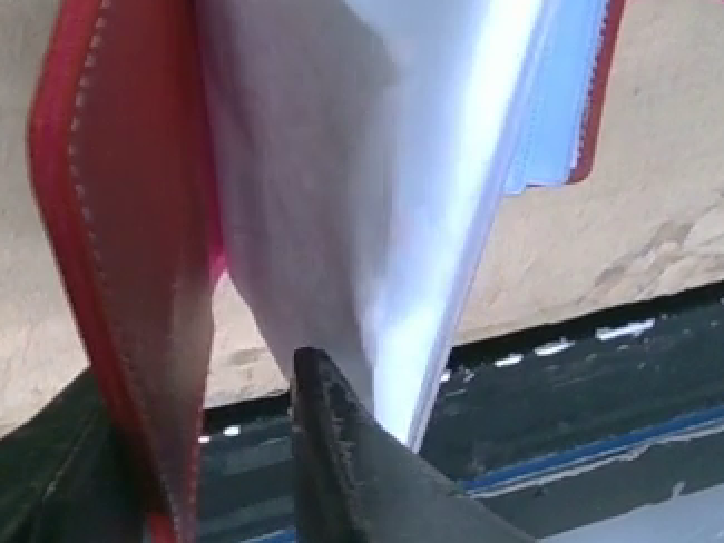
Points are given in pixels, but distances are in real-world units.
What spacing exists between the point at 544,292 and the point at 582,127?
72 mm

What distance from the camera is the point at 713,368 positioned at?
0.316 meters

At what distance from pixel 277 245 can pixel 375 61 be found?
1.58 inches

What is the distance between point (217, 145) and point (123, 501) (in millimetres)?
61

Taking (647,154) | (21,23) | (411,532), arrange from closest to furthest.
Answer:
(411,532), (21,23), (647,154)

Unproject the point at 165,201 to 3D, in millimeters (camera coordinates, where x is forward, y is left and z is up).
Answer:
(119, 25, 9)

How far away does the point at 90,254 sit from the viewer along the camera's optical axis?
0.295 feet

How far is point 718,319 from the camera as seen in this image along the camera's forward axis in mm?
298

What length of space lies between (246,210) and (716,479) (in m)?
0.288

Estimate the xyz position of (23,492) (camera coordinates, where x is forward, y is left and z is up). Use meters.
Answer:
(0.085, 0.031, -0.020)

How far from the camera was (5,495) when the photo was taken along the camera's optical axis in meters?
0.084

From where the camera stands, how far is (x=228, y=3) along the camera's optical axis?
124mm

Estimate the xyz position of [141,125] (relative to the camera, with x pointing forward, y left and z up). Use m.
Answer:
(0.107, 0.026, 0.017)

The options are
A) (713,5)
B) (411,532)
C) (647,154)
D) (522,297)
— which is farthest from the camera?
(522,297)

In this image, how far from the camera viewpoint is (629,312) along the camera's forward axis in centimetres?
28.3

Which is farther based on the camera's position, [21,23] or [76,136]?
[21,23]

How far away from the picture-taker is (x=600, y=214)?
0.801 ft

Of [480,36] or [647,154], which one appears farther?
[647,154]

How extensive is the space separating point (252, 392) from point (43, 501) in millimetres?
167

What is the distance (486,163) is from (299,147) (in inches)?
0.97

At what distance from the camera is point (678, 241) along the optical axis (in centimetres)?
26.6

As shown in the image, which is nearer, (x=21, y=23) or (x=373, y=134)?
(x=373, y=134)

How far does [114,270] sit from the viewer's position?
3.82 inches
